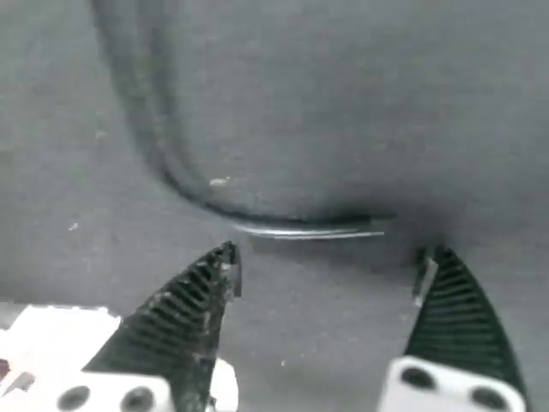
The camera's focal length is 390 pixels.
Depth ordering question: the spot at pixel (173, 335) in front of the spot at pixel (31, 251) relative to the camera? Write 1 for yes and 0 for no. 1
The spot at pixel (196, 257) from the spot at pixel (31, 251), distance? 8.3 cm
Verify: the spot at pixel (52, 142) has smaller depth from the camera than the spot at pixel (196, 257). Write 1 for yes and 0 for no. 1
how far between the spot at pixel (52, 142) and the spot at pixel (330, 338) 11.3 cm
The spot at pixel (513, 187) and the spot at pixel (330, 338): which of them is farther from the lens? the spot at pixel (330, 338)
